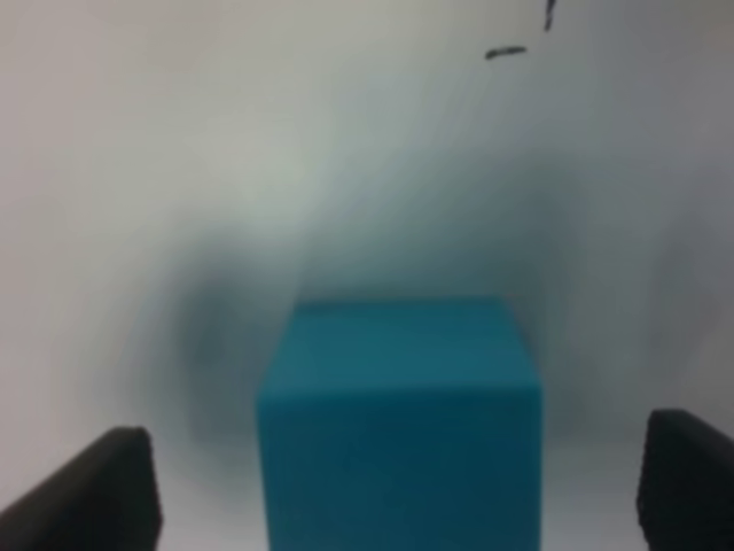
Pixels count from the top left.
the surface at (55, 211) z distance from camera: 14.4 cm.
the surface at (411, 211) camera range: 14.2 cm.
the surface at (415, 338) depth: 13.0 cm.
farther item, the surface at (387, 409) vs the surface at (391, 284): The surface at (391, 284).
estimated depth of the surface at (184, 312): 14.9 cm.
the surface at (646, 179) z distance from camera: 13.8 cm.
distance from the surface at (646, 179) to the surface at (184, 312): 9.8 cm.
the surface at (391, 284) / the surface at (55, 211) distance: 7.0 cm.
